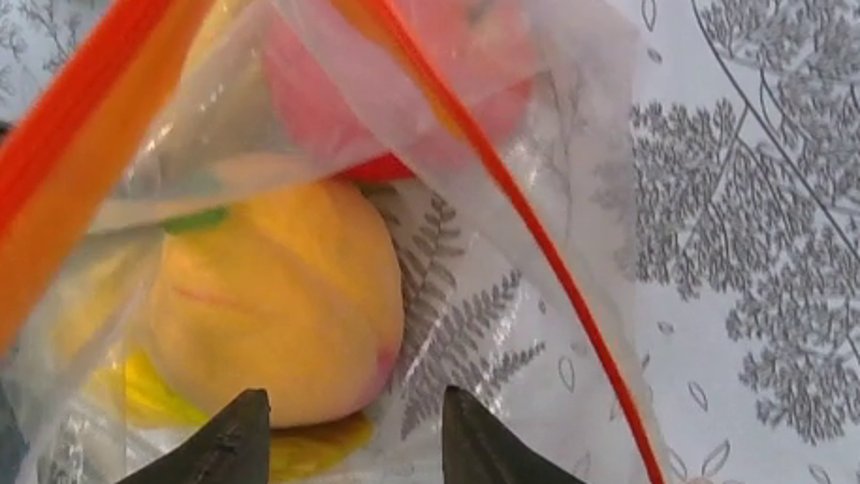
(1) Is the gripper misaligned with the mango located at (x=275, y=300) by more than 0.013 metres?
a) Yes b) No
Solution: a
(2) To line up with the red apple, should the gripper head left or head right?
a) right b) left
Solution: a
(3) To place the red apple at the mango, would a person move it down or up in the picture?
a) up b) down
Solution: b
